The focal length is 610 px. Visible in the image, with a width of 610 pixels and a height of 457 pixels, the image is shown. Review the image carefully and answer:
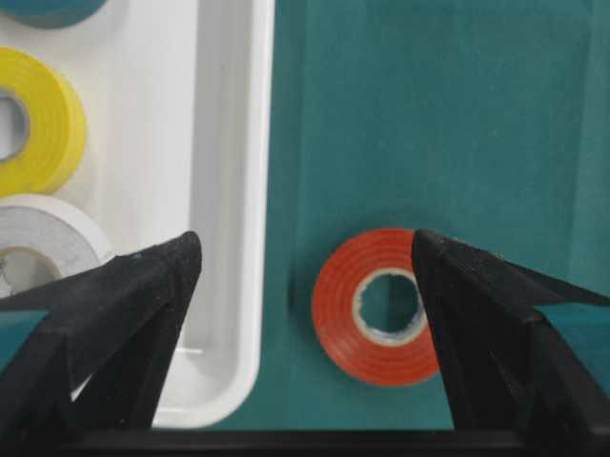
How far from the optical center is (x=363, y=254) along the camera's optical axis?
11.12 inches

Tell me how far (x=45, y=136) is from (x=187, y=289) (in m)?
0.166

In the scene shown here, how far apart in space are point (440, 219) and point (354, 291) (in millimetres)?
58

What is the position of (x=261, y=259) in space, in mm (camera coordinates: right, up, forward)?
(-15, -15, 263)

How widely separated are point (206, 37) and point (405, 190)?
0.407 ft

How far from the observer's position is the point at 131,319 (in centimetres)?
11.5

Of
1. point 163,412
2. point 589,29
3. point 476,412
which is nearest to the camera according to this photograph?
point 476,412

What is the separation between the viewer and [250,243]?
26.1cm

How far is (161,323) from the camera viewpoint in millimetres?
141

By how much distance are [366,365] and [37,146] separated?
0.184 metres

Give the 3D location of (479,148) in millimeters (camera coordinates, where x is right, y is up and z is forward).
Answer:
(90, 37, 298)

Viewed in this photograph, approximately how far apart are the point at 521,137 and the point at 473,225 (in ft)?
0.161

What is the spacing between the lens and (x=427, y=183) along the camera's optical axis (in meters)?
0.299

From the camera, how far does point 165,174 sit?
30.1 cm

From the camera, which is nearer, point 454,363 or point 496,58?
point 454,363

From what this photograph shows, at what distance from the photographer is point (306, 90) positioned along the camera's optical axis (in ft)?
0.983

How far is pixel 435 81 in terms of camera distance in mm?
298

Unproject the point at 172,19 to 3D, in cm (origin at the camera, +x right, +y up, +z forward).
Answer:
(-6.1, 10.1, 29.9)

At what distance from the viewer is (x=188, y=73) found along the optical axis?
29.9cm

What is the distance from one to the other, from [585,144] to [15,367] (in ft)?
0.930

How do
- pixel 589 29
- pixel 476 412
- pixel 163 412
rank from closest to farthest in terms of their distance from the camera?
pixel 476 412
pixel 163 412
pixel 589 29

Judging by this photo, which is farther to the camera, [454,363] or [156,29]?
[156,29]

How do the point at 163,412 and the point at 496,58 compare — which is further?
the point at 496,58
